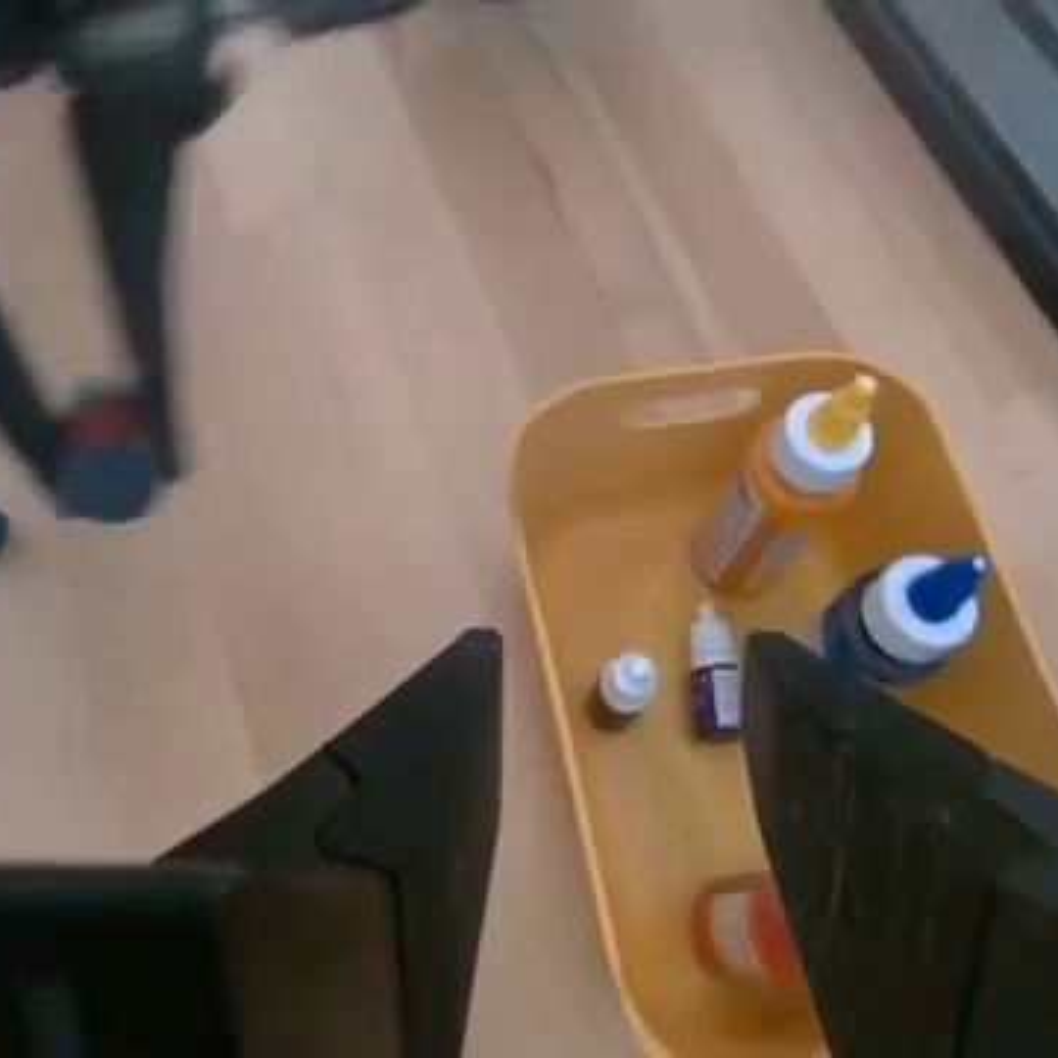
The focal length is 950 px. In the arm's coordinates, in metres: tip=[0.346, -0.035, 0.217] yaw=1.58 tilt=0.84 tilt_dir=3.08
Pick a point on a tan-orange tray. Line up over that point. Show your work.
Tan-orange tray: at (601, 545)
Spot straight below the gripper: (505, 901)
Error right in the image ≈ 0.034 m
Error up in the image ≈ 0.127 m
Image right, in the arm's axes = (cos(yaw), sin(yaw)) = (cos(1.58), sin(1.58)) = (-0.009, 1.000)
Image up, in the arm's axes = (-sin(yaw), cos(yaw)) = (-1.000, -0.009)
Move = error right · image right + error up · image up = 0.034 · (-0.009, 1.000) + 0.127 · (-1.000, -0.009) = (-0.127, 0.033) m
New position = tip + move = (0.346, -0.035) + (-0.127, 0.033) = (0.219, -0.002) m
Distance to move = √((-0.127)² + 0.033²) = 0.131 m
Lined up to begin with (within 0.02 m)? 0.131 ≥ 0.02, so no
